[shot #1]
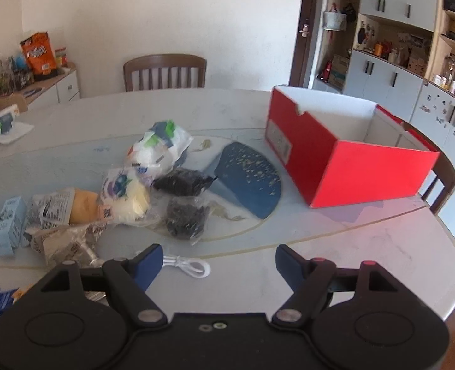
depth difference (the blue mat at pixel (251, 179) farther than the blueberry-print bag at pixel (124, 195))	4.2 inches.
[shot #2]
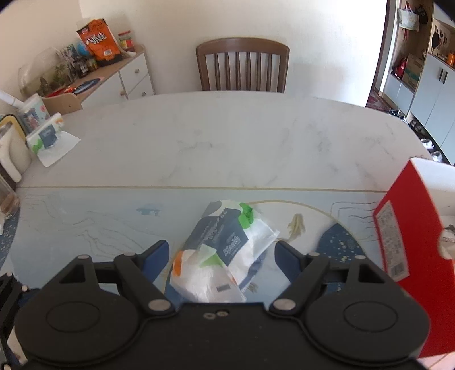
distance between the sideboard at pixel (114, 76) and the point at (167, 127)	21.9 inches.
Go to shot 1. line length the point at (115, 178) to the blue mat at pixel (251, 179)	7.6 inches.
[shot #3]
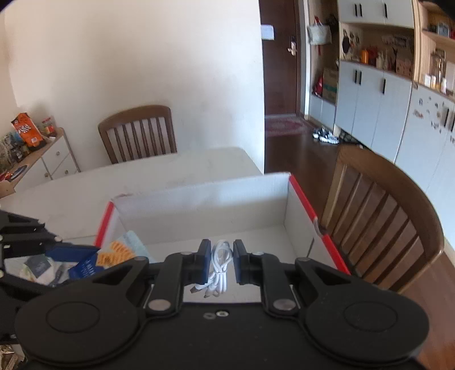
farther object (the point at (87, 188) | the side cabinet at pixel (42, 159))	The side cabinet at pixel (42, 159).
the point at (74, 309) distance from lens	1.8 inches.
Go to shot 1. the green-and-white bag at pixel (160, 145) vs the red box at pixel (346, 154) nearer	The red box.
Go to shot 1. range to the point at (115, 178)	10.3 inches.
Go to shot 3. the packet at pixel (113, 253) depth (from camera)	6.7 inches.
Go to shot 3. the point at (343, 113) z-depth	77.4 inches.
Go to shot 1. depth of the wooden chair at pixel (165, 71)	46.4 inches.
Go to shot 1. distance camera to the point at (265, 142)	17.8 inches.
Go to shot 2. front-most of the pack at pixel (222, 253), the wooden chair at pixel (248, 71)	The pack.
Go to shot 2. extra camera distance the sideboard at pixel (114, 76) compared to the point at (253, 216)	18.7 inches.
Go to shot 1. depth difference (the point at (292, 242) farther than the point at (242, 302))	2.5 inches.
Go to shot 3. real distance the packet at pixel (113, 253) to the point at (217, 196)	7.0 inches.
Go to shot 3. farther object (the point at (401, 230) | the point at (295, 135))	The point at (295, 135).
